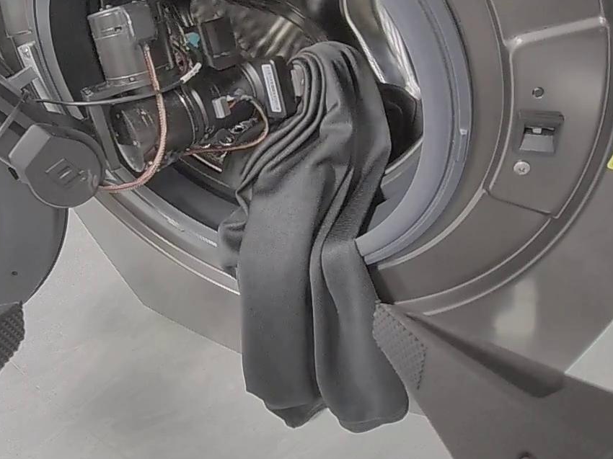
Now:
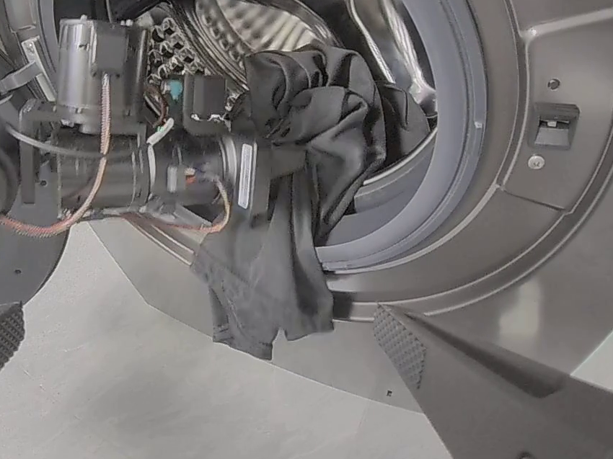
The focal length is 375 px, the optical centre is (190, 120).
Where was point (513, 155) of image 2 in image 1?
[498, 161]
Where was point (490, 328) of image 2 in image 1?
[485, 328]
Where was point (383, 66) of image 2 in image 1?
[376, 69]
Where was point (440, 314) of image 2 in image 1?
[437, 314]
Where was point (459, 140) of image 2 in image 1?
[445, 147]
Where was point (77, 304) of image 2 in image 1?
[74, 305]
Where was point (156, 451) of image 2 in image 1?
[153, 451]
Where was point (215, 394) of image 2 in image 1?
[211, 394]
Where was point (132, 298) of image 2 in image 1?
[128, 299]
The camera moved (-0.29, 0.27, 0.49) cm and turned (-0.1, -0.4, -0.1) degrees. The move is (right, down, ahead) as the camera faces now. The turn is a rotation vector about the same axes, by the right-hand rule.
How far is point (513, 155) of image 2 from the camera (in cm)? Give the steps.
In image 1: (498, 161)
Lens distortion: too large to triangulate
Depth: about 14.5 cm
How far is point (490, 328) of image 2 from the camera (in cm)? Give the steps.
In image 1: (485, 328)
Lens distortion: too large to triangulate
Depth: about 20.5 cm
